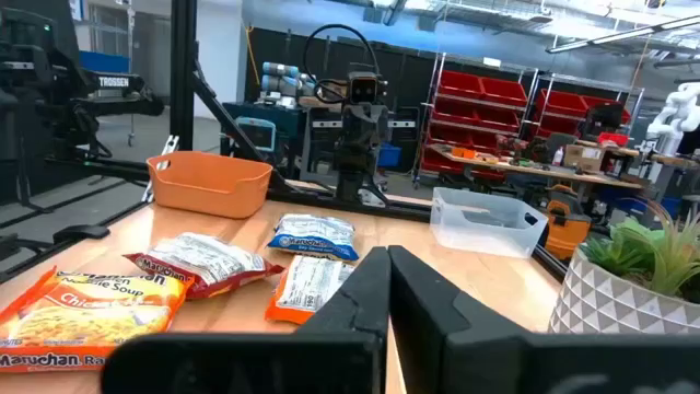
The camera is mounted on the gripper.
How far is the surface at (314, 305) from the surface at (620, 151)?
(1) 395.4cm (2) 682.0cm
1
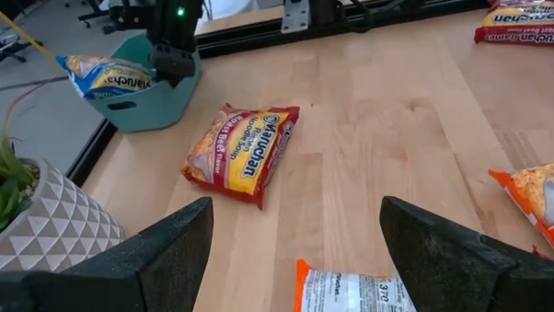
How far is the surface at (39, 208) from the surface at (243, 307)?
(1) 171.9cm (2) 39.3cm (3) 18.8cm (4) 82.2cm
3
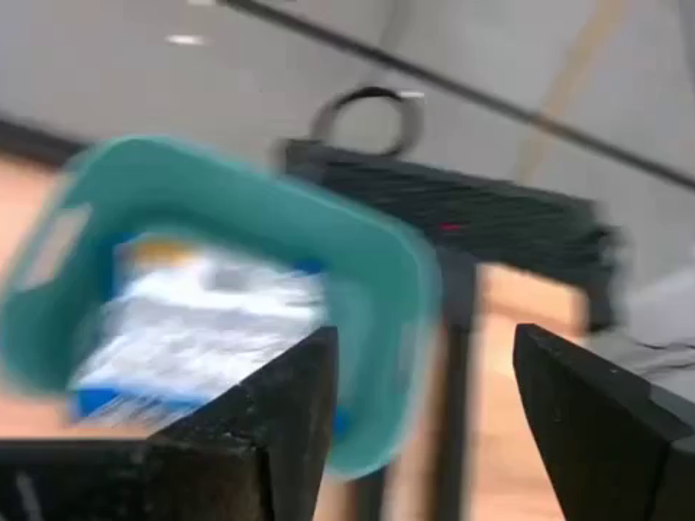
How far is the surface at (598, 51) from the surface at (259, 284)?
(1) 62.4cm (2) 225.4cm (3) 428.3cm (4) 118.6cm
2
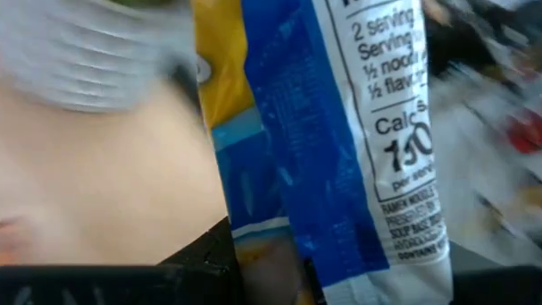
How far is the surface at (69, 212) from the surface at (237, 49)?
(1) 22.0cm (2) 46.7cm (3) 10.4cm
1
